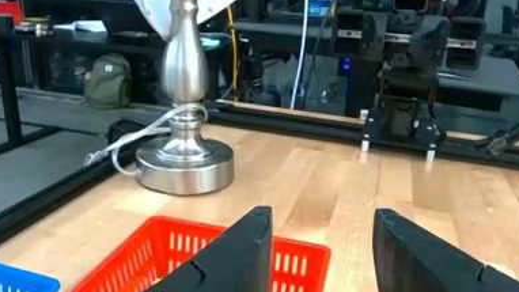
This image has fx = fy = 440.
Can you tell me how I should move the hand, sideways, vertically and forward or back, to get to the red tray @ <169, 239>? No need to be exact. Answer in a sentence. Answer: It's 10 cm to the left, 14 cm down and 23 cm forward.
